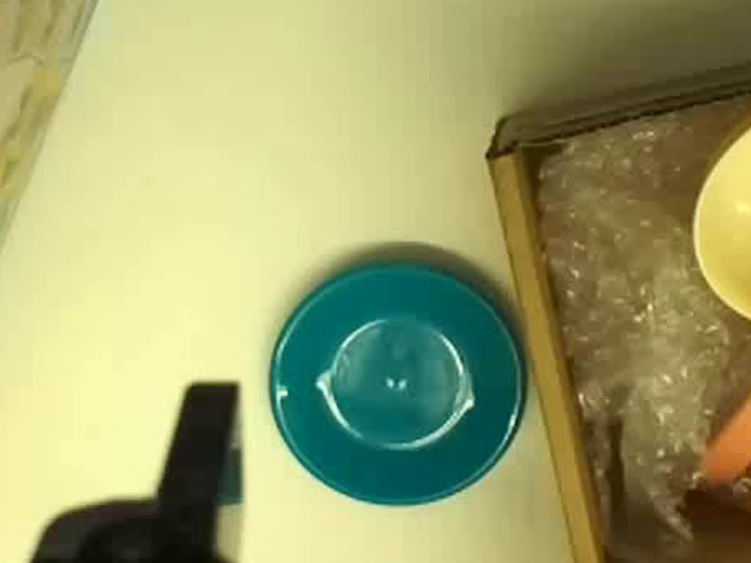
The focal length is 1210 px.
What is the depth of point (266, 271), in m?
0.471
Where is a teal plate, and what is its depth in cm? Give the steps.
Location: (400, 393)
Edge pixels: (398, 264), (398, 504)
Span in pixels = 504 − 264 = 240 px
Physical span ≈ 9.6 cm
Depth = focal length × physical span ÷ span in pixels = 1210 × 9.6 ÷ 240 = 48.4 cm
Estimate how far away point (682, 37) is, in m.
0.452
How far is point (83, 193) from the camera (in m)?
0.467
